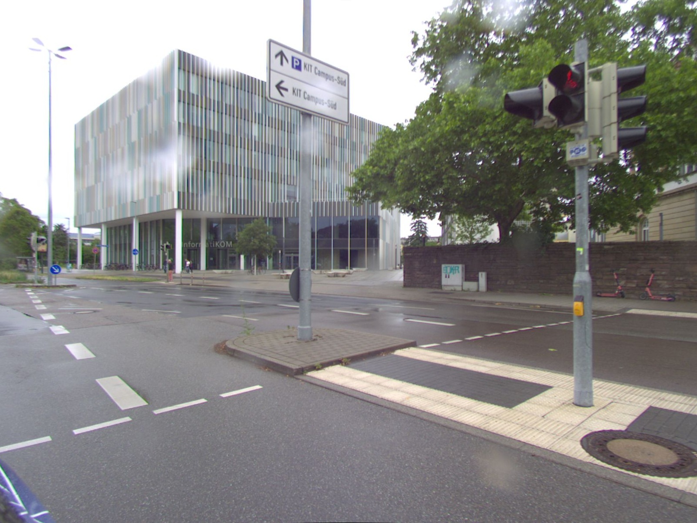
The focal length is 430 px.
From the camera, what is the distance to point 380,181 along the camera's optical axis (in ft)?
67.6

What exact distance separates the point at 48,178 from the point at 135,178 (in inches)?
1582

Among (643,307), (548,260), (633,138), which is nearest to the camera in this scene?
(633,138)

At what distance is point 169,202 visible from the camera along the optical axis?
56.2 meters

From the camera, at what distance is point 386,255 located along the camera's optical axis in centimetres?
7311

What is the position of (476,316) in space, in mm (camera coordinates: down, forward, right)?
(1548, 12602, 3723)

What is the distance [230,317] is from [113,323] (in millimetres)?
2749

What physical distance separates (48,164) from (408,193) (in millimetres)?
22805

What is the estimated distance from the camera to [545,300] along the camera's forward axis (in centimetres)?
1811

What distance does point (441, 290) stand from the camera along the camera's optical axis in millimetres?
23578

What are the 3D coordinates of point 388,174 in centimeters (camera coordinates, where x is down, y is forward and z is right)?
(-409, 2110, 196)

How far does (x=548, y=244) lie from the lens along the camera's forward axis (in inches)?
785

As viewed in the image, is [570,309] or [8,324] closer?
[8,324]

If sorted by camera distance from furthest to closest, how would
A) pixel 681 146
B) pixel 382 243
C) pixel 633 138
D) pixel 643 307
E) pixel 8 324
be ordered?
pixel 382 243 > pixel 643 307 > pixel 681 146 > pixel 8 324 > pixel 633 138

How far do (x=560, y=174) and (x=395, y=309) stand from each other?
8.22 meters

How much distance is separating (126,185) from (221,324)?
216 ft

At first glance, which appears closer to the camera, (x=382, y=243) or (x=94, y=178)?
(x=382, y=243)

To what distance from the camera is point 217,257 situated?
6768 cm

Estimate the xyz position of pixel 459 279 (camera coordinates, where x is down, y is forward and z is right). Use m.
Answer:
(0.90, 22.44, 5.75)

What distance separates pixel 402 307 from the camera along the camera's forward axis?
631 inches

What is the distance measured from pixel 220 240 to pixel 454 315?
58970 mm

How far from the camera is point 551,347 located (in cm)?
1973

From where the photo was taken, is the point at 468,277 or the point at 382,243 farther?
the point at 382,243
